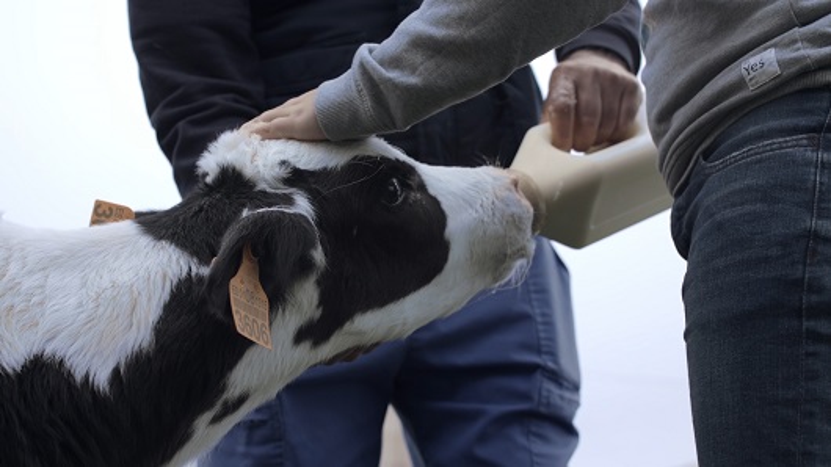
the yellow ear tag at (250, 301) len - 0.07 meters
camera depth of the yellow ear tag at (250, 301) - 1.28 meters
